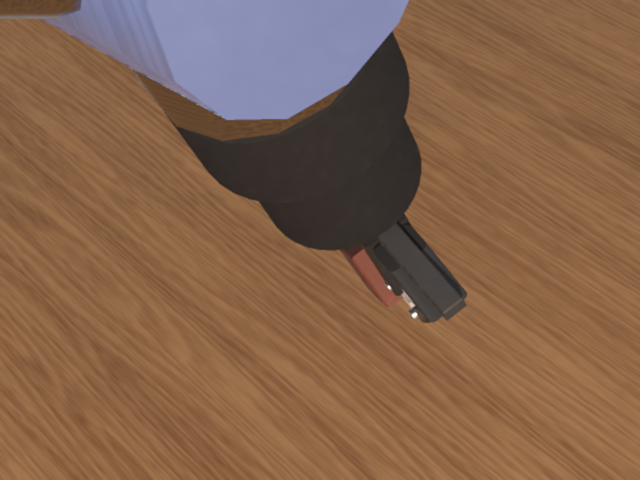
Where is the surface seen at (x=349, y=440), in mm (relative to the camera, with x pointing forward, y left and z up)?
(649, -14, -92)

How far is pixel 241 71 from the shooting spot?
0.328m

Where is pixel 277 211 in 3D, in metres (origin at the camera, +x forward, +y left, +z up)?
(0.456, 0.014, 0.009)

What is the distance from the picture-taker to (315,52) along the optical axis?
344 mm

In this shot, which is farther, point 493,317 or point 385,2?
point 493,317

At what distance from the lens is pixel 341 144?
0.409 metres

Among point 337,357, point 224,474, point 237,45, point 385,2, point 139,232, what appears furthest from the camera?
point 139,232

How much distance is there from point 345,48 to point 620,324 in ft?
1.282

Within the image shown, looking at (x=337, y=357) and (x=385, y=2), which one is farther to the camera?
(x=337, y=357)

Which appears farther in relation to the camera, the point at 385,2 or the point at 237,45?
the point at 385,2

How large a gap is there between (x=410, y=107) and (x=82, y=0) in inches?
22.03

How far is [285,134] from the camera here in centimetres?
39.6

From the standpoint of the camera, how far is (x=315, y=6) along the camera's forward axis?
1.106ft

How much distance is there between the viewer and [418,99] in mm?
876

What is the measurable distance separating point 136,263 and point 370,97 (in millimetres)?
373

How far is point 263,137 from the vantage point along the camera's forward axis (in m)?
0.397

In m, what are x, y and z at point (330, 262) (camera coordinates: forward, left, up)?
(0.752, -0.006, -0.012)

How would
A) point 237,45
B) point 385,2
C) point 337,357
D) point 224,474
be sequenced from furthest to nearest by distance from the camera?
point 337,357 → point 224,474 → point 385,2 → point 237,45

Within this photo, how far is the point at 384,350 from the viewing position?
0.696 metres

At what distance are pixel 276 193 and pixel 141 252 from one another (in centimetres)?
35.3

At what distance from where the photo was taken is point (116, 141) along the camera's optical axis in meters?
0.852

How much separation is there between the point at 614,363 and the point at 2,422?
294 millimetres

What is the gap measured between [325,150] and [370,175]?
0.038 meters
